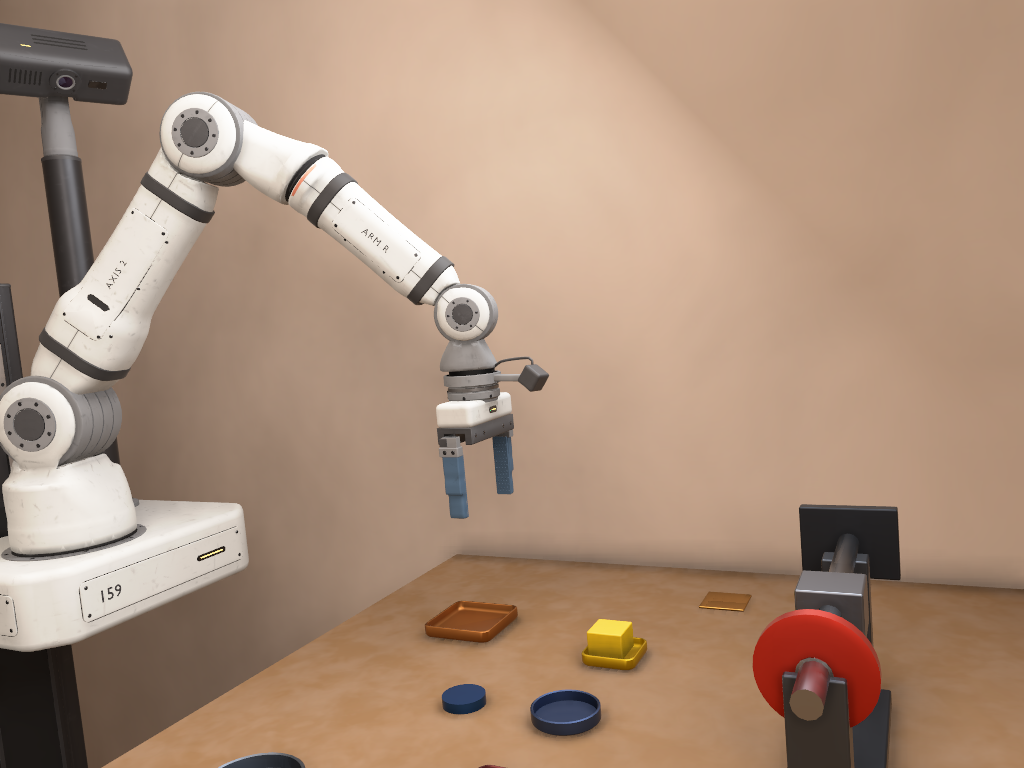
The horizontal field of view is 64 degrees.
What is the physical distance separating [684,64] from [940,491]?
638 mm

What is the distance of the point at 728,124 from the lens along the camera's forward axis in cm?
107.9

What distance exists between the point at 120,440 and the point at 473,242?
901mm

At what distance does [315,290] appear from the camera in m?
1.41

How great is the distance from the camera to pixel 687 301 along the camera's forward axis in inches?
44.46

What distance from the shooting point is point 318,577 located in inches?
58.21

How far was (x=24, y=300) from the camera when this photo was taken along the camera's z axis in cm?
174.9

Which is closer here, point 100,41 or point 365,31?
point 100,41

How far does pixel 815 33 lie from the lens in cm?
102.1

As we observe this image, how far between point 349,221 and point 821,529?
2.026 feet

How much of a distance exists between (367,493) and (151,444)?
520 mm

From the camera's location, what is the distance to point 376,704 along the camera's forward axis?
83.7cm

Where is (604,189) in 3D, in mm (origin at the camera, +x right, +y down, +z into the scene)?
(131, -274, 1163)

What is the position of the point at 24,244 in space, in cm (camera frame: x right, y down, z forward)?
(-102.3, -29.3, 172.8)

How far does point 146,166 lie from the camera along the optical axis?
1548mm

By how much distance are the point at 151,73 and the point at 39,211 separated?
418 millimetres

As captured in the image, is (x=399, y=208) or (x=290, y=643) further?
(x=290, y=643)

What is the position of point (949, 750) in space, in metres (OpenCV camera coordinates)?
(0.355, 0.298, 0.669)

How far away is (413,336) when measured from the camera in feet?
4.37

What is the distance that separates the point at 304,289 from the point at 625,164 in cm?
59.9

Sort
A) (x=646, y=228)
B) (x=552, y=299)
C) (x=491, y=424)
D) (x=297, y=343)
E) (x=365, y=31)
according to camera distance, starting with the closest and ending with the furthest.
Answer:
(x=491, y=424) → (x=646, y=228) → (x=552, y=299) → (x=365, y=31) → (x=297, y=343)

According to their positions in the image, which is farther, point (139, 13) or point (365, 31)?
point (139, 13)

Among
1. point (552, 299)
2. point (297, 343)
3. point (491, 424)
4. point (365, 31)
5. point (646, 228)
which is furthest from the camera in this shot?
point (297, 343)
